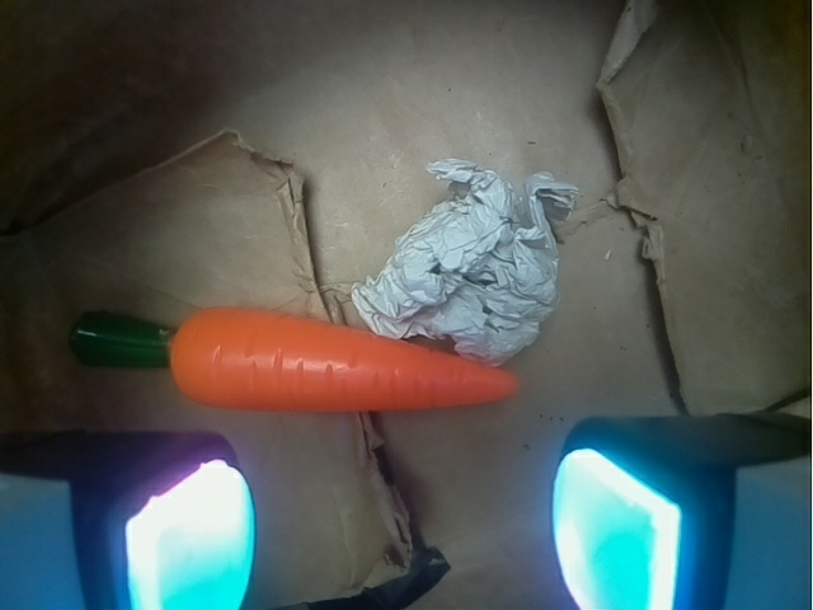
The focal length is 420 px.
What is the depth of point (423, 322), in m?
0.104
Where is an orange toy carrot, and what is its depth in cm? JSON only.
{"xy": [337, 361], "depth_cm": 10.4}
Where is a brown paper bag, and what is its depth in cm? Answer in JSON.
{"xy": [153, 203], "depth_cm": 12.5}
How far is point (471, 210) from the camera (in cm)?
9.6
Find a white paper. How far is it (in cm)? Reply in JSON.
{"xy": [468, 273], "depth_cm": 9.7}
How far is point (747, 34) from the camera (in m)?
0.114
